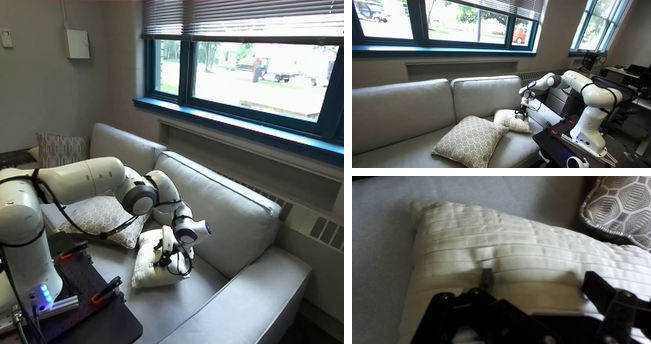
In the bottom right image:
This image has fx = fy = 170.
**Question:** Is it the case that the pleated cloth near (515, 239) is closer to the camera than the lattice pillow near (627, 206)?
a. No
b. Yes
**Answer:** b.

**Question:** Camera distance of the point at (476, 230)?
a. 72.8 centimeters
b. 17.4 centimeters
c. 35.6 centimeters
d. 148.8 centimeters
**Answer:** b.

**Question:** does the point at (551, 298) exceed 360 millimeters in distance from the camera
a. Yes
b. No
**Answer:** b.

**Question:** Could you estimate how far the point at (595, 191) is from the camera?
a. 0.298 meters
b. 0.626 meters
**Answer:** a.

